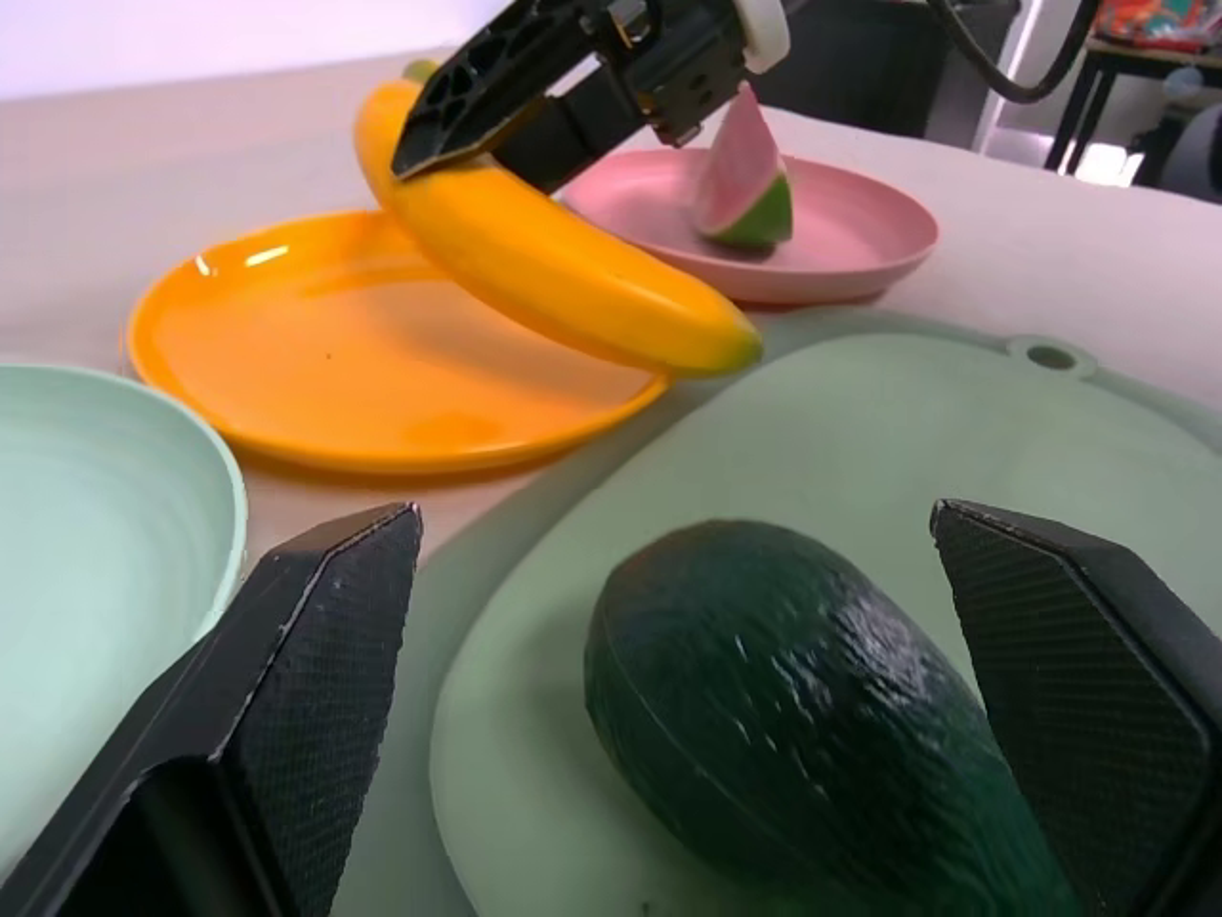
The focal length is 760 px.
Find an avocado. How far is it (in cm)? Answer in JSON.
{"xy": [783, 717], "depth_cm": 10.5}
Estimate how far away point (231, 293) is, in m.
0.30
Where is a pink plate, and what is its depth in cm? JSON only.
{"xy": [863, 234], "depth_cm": 40.6}
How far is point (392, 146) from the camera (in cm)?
23.3
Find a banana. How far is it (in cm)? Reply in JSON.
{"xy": [569, 281], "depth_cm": 22.4}
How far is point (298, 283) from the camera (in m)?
0.31
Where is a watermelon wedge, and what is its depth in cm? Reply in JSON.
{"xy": [745, 201], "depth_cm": 35.5}
